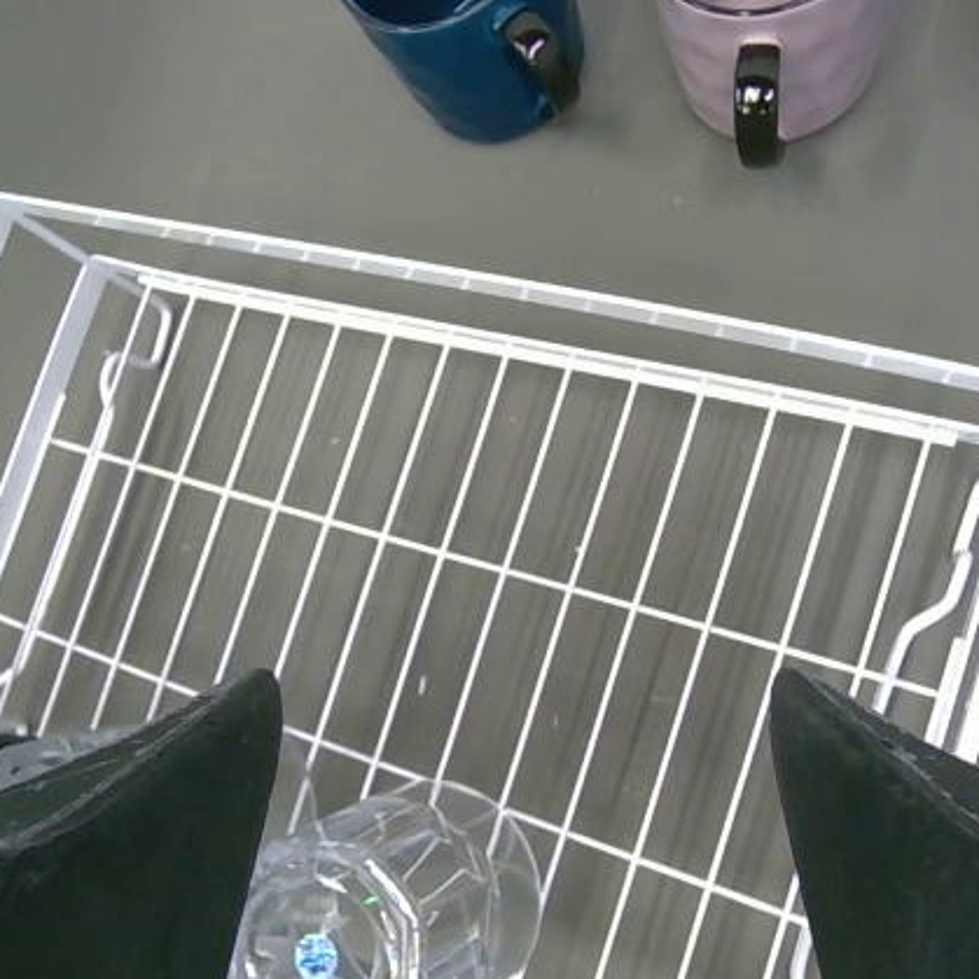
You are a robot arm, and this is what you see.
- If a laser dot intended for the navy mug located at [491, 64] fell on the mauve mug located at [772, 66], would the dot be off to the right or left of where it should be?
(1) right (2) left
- (1) right
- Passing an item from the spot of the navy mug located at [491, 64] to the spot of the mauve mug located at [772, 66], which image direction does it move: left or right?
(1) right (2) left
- (1) right
